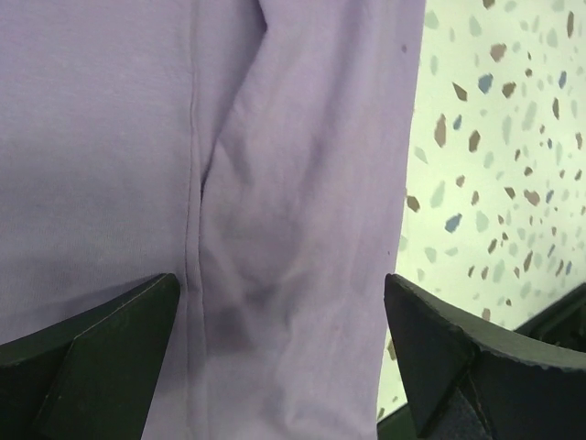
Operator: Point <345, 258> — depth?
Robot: 20.2 cm
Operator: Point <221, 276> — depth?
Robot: 16.3 cm
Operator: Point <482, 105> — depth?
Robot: 25.5 cm
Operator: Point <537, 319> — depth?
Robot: 35.4 cm
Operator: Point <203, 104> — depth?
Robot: 15.1 cm
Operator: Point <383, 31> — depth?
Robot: 19.1 cm
